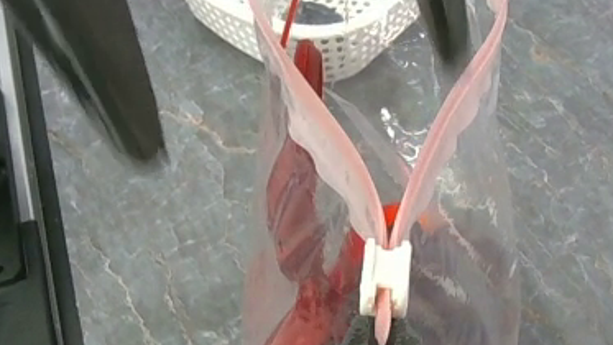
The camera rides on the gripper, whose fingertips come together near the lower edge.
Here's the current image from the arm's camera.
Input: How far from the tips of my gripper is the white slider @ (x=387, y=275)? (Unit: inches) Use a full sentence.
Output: The gap between the jaw tips and the white slider @ (x=387, y=275) is about 1.0 in.
